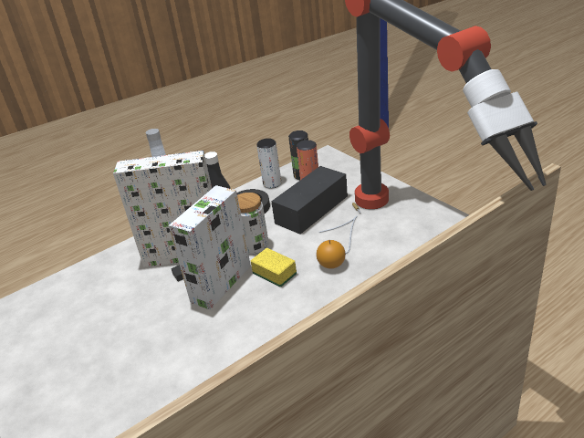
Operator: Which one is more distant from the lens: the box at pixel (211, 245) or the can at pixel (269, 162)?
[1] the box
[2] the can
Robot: 2
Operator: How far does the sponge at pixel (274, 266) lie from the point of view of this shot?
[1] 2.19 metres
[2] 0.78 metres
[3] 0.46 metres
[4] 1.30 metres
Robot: 4
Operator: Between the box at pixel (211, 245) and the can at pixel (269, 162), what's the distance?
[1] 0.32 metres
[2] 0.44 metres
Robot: 2
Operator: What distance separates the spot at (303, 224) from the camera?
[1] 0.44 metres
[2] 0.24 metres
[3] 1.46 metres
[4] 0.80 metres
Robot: 3
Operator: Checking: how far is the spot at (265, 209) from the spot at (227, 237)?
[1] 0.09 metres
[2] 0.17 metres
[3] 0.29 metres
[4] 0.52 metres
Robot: 3
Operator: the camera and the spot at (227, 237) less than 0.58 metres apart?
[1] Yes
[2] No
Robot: 2
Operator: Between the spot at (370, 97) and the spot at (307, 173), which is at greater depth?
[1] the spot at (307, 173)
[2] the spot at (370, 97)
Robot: 1
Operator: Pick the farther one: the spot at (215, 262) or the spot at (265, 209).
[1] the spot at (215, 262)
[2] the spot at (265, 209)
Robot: 2
